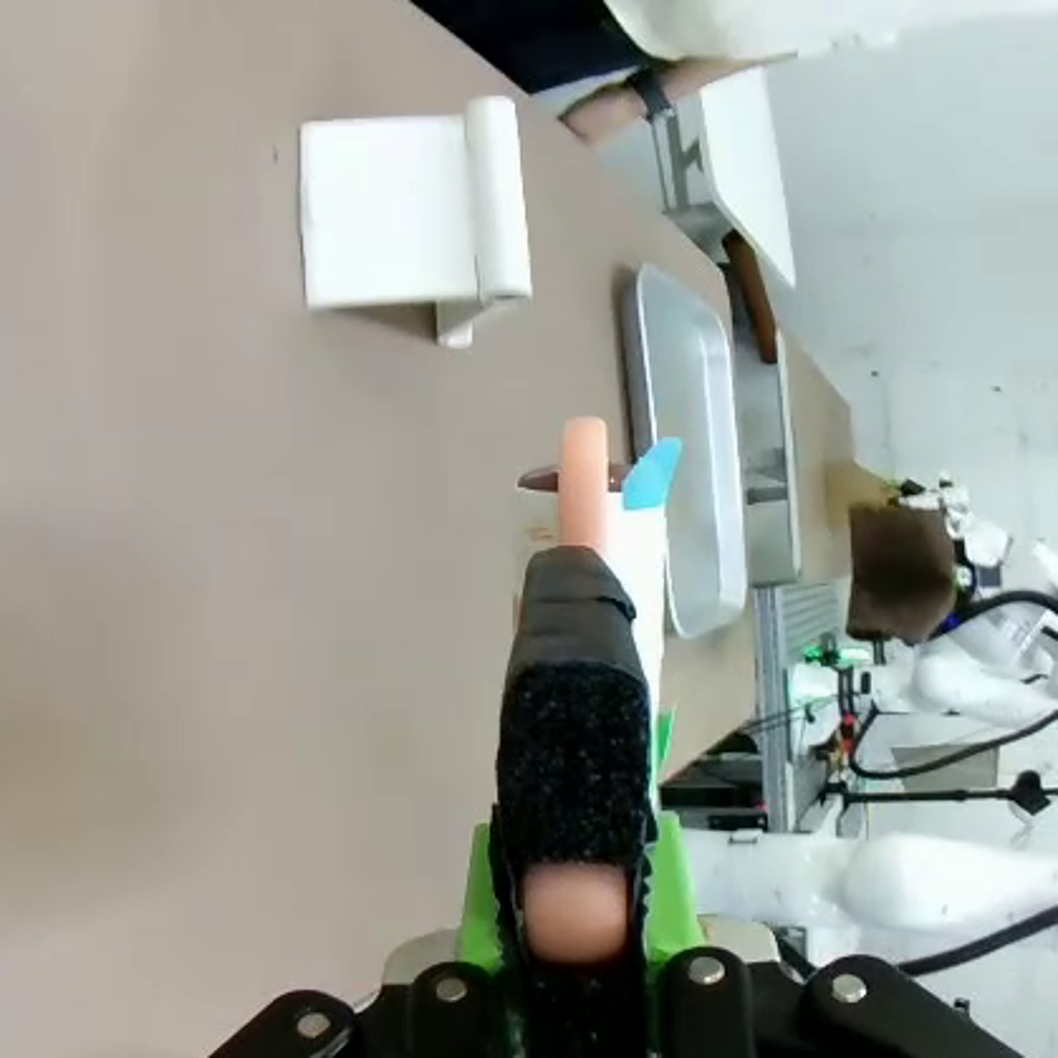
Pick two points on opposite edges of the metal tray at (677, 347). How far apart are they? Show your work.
Real size ~ 37.1 cm
Edge pixels: (671, 279), (701, 633)
Apparent size = sqrt((701 - 671)**2 + (633 - 279)**2) = 355 px
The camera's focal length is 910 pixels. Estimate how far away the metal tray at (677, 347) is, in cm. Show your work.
Distance from the camera = focal length * real size / apparent size = 910 * 37.1 / 355 = 95.1 cm
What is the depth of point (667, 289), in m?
0.884
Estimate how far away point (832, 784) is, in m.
2.659
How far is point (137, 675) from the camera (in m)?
0.329
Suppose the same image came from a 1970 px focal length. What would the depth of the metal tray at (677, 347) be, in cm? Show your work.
Distance from the camera = focal length * real size / apparent size = 1970 * 37.1 / 355 = 205.9 cm
